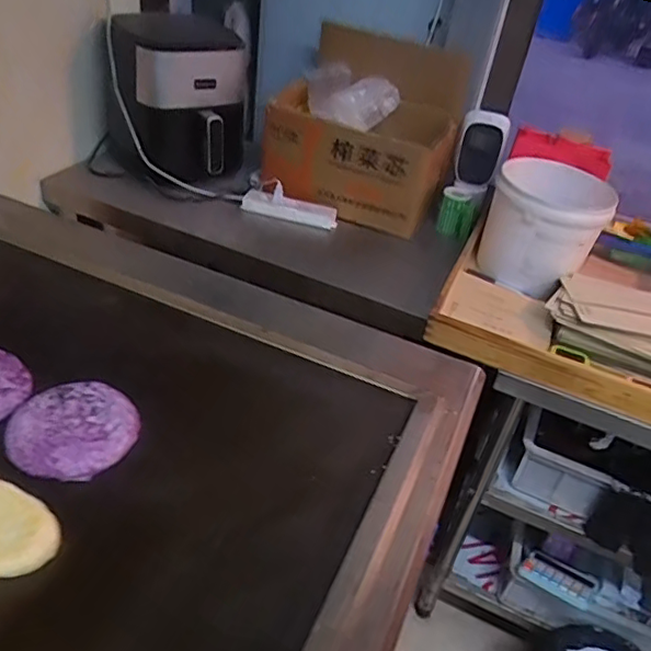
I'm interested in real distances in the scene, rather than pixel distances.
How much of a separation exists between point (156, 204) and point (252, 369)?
28.36 inches

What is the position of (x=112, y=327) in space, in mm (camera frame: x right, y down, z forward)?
(-252, 2, 725)

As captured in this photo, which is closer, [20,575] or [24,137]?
[20,575]

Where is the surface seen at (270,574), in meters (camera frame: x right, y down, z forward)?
(-0.046, 0.206, 0.509)

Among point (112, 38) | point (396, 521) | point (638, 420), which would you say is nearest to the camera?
point (396, 521)

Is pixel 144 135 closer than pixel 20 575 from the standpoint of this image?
No

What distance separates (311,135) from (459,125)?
31.3 centimetres

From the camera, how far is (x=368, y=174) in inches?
48.05

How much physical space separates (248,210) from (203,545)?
89.1 cm

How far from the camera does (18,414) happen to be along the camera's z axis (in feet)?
1.950

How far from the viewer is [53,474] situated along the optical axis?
0.560 meters

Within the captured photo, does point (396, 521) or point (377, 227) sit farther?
point (377, 227)

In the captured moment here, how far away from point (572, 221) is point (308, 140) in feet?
1.770

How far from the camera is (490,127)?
123.9cm

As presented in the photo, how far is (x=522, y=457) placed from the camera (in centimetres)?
111.3

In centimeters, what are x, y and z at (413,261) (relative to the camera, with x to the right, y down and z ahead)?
(17.8, -13.0, 123.9)

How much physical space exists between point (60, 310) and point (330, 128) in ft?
2.232

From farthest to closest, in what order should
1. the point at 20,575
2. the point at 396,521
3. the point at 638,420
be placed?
the point at 638,420
the point at 396,521
the point at 20,575

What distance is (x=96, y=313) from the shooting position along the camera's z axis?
744 mm

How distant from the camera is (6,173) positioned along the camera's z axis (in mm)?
1268

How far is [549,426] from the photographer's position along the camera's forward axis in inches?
45.31

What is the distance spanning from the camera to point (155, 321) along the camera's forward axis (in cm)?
74.8

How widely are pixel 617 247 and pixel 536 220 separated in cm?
27.2
